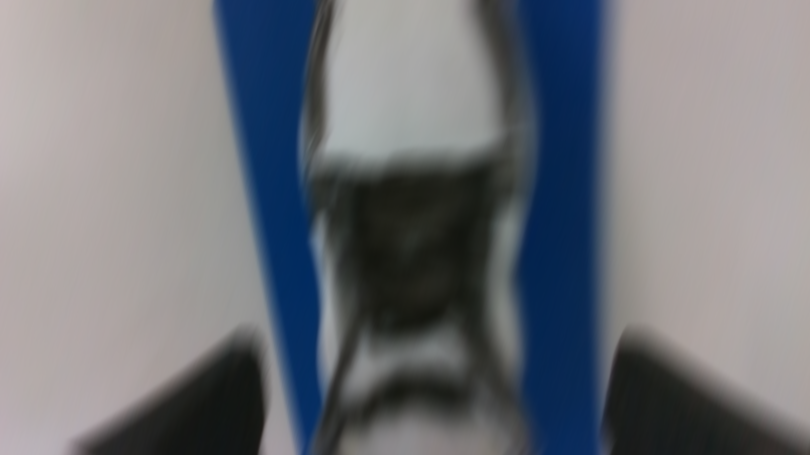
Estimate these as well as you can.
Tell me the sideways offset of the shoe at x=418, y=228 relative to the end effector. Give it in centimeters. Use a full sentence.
Taken left-right from the claw, the shoe at x=418, y=228 is located 0.4 cm left.
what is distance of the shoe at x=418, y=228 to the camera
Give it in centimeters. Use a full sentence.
Along the camera's viewing axis, the shoe at x=418, y=228 is 12.4 cm out.
